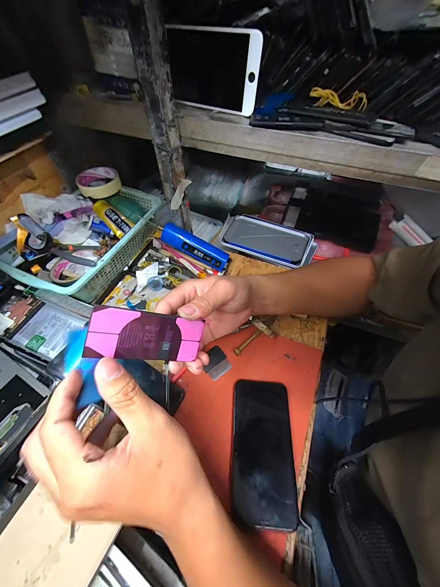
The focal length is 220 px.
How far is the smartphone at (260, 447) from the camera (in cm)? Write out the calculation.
Edge pixels: (257, 380), (266, 530)
Real span across the view ≈ 18.7 cm
Span in the image = sqrt((266 - 257)^2 + (530 - 380)^2) = 150 px
Distance = focal length * real span / span in the image = 220 * 18.7 / 150 = 27.4 cm
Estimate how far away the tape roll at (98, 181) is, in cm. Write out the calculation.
Edge pixels: (75, 183), (121, 183)
Real span across the view ≈ 9.9 cm
Span in the image = 121 - 75 = 46 px
Distance = focal length * real span / span in the image = 220 * 9.9 / 46 = 47.3 cm
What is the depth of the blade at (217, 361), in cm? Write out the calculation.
Edge pixels: (207, 351), (224, 373)
Real span across the view ≈ 4.3 cm
Span in the image = sqrt((224 - 207)^2 + (373 - 351)^2) = 28 px
Distance = focal length * real span / span in the image = 220 * 4.3 / 28 = 33.8 cm
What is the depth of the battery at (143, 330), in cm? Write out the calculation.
Edge pixels: (87, 330), (199, 346)
Real span across the view ≈ 10.2 cm
Span in the image = sqrt((199 - 87)^2 + (346 - 330)^2) = 113 px
Distance = focal length * real span / span in the image = 220 * 10.2 / 113 = 19.9 cm
